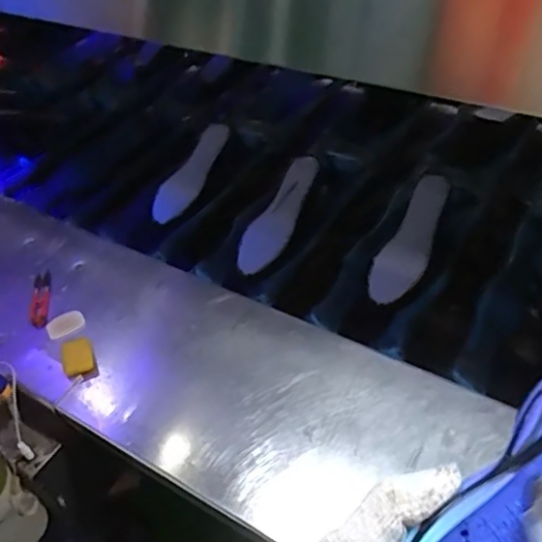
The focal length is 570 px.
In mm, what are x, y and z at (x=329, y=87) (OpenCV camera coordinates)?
(130, -406, 1267)

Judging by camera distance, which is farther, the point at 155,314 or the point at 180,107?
the point at 180,107

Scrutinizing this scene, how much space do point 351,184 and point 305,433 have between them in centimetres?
48.3

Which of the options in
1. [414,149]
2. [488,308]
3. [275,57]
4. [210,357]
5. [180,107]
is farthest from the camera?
[180,107]

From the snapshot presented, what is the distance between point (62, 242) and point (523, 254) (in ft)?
2.184

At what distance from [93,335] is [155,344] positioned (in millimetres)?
85

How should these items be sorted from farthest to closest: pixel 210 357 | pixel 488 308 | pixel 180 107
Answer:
pixel 180 107 → pixel 488 308 → pixel 210 357

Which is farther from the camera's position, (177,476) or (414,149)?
(414,149)

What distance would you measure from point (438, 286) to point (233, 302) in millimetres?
274

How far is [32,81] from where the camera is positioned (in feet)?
4.538

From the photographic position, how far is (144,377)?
2.241 ft

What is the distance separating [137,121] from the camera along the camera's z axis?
1.217m

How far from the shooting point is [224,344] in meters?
0.695

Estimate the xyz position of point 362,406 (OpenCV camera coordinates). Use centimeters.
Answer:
(9.8, 14.6, 61.5)

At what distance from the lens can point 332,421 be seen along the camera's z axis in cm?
60.7

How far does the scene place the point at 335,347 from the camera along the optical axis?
2.178 ft

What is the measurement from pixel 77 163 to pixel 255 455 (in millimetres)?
744

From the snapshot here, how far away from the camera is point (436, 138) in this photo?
0.973 m

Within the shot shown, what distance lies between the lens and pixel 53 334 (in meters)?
0.727

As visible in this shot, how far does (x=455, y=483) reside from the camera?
28.8cm

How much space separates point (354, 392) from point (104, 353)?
313 mm

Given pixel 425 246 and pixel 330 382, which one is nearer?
pixel 330 382

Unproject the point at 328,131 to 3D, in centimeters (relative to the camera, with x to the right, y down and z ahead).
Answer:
(10.6, -25.7, 105.4)
